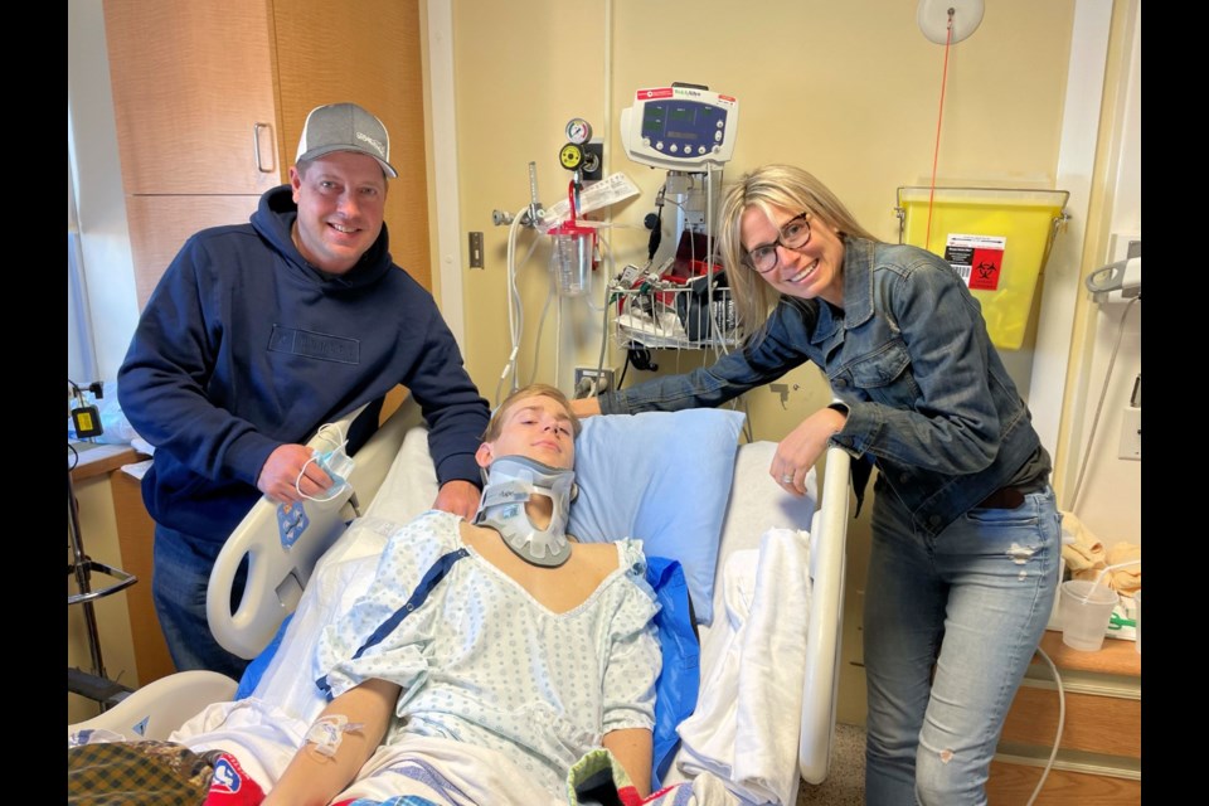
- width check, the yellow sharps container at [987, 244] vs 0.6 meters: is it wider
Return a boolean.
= false
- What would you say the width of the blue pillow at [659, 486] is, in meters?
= 0.46
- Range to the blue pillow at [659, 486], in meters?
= 1.96
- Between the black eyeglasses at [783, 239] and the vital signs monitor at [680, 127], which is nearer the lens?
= black eyeglasses
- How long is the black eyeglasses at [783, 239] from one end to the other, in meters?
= 0.13
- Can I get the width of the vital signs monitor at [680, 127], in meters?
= 0.26
